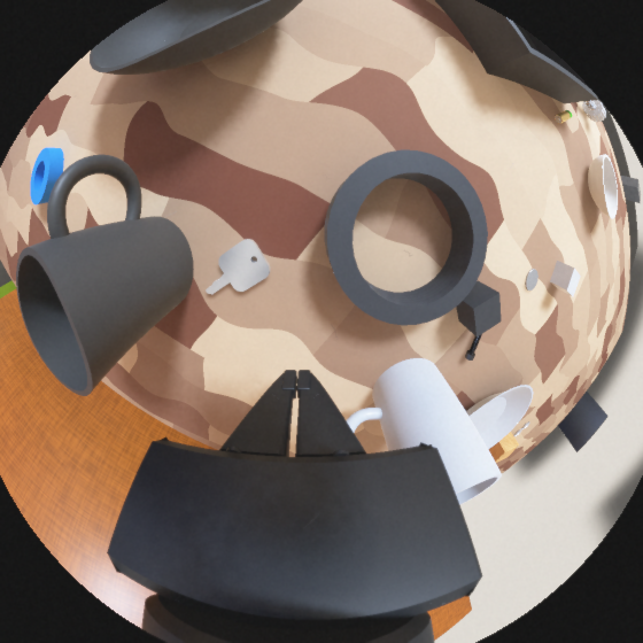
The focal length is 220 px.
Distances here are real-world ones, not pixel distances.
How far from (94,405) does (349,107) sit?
0.592 meters

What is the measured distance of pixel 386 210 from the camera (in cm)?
11.9

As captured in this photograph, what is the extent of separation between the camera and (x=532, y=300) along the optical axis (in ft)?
0.500

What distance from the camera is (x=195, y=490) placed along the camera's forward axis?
0.040m

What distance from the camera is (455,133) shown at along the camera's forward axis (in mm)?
91

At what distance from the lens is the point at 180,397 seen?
18.4 cm

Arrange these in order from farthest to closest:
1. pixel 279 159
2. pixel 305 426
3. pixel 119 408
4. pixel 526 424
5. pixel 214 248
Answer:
1. pixel 119 408
2. pixel 526 424
3. pixel 214 248
4. pixel 279 159
5. pixel 305 426

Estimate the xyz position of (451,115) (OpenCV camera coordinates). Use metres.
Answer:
(0.089, -0.140, 0.084)

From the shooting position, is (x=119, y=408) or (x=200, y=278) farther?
(x=119, y=408)

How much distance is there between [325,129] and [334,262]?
8.3 cm

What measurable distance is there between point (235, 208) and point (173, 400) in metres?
0.196

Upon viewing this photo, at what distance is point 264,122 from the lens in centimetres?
9.0

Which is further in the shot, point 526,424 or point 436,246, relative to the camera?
point 526,424

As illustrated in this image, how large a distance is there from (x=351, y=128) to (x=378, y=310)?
112 millimetres

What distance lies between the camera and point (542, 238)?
0.403ft

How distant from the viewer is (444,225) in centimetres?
12.3

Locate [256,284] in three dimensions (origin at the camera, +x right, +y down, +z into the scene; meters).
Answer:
(-0.042, -0.024, 0.137)

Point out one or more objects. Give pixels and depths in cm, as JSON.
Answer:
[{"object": "key", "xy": [241, 268], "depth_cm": 12.8}, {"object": "block", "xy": [564, 278], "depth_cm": 12.4}, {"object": "bolt", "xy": [472, 348], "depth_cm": 16.5}, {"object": "mug", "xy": [431, 420], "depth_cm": 11.7}, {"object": "cube", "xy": [480, 309], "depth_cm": 12.4}, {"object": "coin", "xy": [531, 279], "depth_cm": 14.0}]
